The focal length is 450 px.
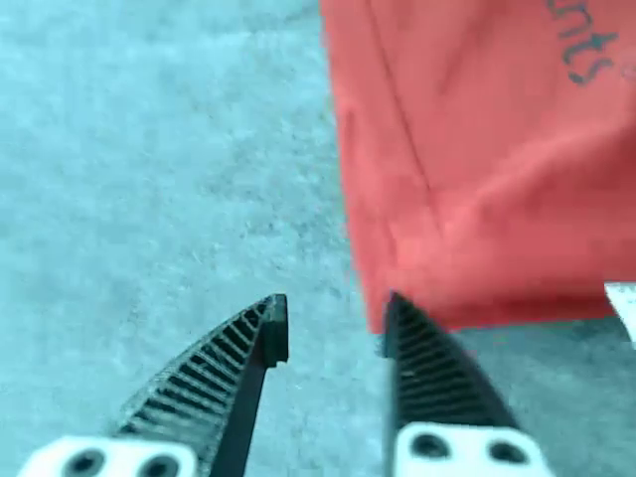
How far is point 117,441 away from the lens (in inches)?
2.88

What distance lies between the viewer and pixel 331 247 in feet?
0.643

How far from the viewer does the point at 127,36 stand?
23.7cm

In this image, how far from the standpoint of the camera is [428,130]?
17.8 centimetres

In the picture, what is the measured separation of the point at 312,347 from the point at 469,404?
0.117 m

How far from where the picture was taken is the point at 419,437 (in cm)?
7.6

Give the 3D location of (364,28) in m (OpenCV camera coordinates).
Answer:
(0.020, -0.088, 0.189)

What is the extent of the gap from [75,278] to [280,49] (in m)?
0.163

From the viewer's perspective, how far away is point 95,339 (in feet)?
0.787

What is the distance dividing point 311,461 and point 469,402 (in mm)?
131

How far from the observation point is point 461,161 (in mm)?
170

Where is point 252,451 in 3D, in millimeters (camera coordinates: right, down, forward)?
(-29, 97, 207)

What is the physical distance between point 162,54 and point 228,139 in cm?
6.0

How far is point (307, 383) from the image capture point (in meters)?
0.198

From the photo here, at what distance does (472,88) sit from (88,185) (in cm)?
19.9

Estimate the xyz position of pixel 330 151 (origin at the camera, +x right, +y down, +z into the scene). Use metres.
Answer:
(0.006, -0.039, 0.197)

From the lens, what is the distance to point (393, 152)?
182 mm

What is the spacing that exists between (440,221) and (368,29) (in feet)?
0.286

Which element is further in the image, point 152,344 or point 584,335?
point 152,344

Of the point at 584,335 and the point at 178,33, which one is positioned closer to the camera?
the point at 584,335
